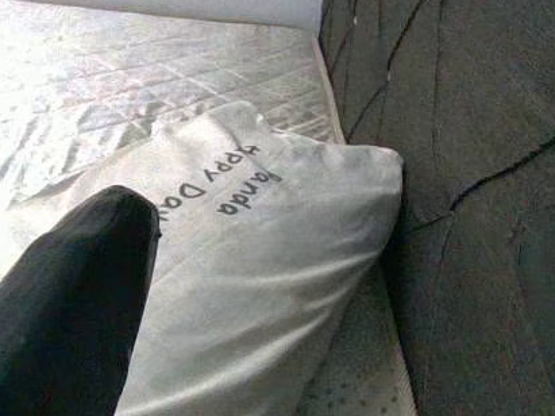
the spot at x=443, y=230 camera range:
0.467 m
nearer of the spot at x=106, y=11 and the spot at x=173, y=374:
The spot at x=173, y=374
the spot at x=57, y=46 camera depth:
1.104 m
the spot at x=539, y=43 z-depth:
0.334 m
the spot at x=463, y=280 depth:
0.422 m
camera range to the spot at x=157, y=35:
1.205 m
